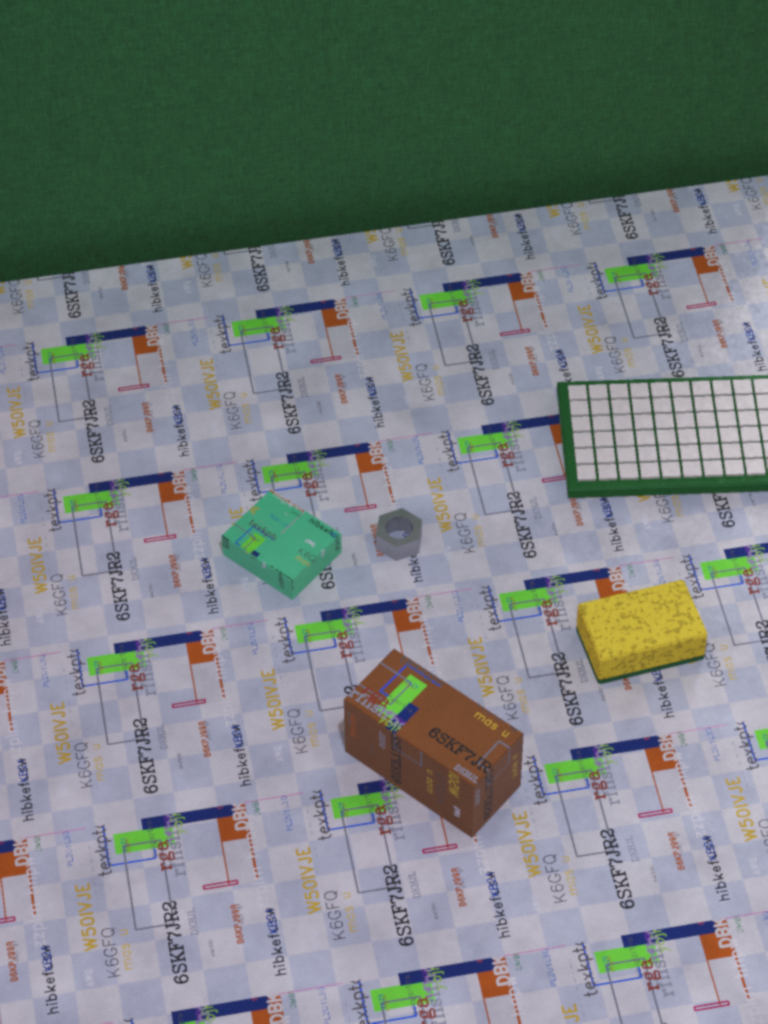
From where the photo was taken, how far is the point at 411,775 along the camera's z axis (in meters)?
2.292

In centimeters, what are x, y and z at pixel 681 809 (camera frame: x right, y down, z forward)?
(24.5, 24.5, 230.9)

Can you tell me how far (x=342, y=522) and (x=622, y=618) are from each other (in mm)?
278

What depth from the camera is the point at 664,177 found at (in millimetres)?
2783

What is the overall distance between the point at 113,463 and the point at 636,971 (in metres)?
0.687

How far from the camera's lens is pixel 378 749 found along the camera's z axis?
230.2 centimetres

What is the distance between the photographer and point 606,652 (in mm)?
2363

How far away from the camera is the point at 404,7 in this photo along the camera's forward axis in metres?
2.547

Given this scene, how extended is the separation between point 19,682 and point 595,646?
49.2 centimetres

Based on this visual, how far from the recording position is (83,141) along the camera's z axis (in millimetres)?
2601

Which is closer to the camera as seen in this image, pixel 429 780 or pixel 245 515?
pixel 429 780

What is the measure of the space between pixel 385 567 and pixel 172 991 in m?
0.452

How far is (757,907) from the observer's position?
2.251 m

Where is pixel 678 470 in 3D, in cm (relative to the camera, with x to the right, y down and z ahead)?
(26.4, -3.7, 251.2)

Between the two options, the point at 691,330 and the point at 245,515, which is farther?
the point at 691,330

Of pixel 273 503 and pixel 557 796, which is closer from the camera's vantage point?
pixel 557 796

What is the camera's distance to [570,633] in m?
2.421

